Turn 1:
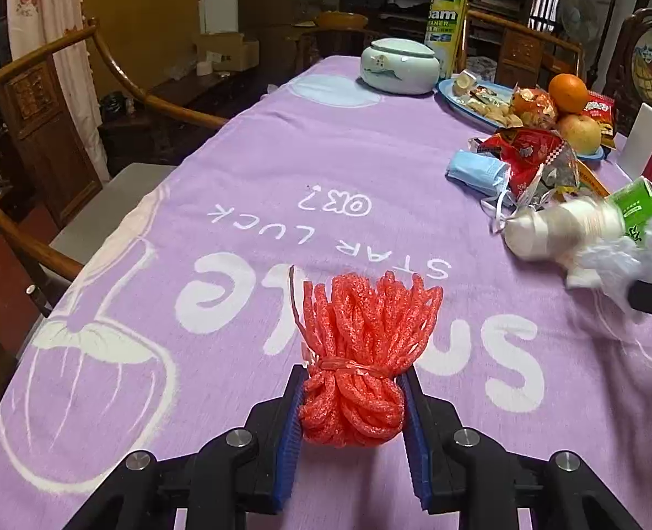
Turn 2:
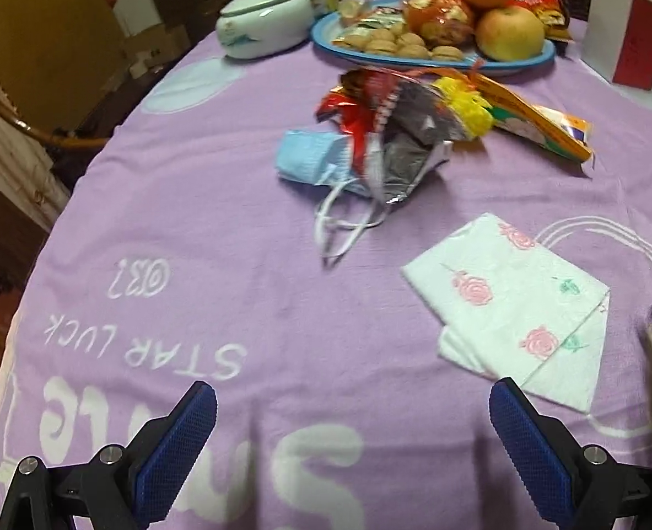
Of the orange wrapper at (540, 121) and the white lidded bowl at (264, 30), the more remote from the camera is the white lidded bowl.
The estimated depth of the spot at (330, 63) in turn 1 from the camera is 0.634 meters.
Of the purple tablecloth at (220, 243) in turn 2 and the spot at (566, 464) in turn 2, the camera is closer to the spot at (566, 464) in turn 2.
